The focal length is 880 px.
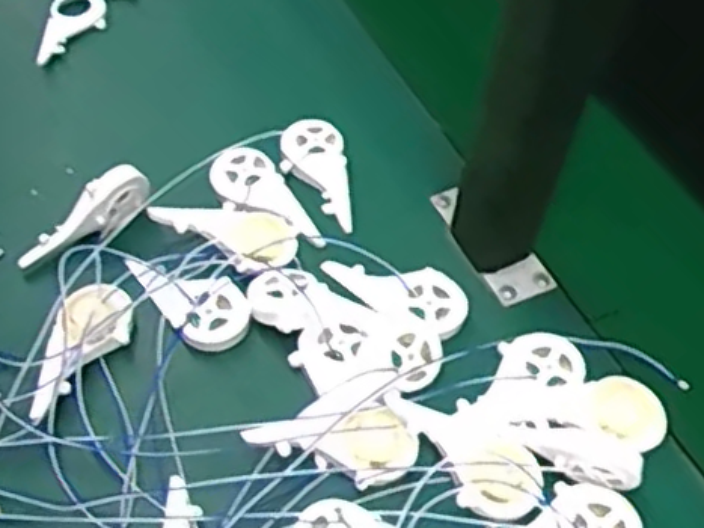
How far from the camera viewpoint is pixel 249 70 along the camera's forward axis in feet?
2.47

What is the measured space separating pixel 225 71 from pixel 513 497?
0.44 metres

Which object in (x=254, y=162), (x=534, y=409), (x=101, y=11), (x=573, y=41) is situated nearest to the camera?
(x=573, y=41)

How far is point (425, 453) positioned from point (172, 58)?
0.42 meters

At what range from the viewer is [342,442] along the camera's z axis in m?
0.48

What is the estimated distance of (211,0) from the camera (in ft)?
2.48

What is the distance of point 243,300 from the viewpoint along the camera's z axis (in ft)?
1.76

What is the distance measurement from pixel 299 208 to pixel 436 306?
0.404ft

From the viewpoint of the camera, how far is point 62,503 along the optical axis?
1.532 feet

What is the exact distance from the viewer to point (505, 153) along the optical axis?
51.6 cm

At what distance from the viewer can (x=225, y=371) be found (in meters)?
0.53

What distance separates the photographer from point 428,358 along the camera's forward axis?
519mm

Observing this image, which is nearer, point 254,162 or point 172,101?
point 254,162

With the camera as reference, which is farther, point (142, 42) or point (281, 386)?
point (142, 42)

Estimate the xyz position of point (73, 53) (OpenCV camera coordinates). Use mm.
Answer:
(-225, -170, 704)

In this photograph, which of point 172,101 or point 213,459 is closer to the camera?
point 213,459

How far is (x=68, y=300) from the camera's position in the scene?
536mm

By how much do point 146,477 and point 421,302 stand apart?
194 mm

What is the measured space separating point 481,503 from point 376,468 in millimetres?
59

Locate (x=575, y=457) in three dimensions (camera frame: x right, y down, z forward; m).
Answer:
(0.119, 0.103, 0.474)

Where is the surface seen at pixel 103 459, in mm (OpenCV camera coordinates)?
(-134, 106, 472)

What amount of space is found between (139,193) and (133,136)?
0.16 meters

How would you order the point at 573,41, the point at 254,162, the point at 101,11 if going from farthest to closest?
the point at 101,11, the point at 254,162, the point at 573,41
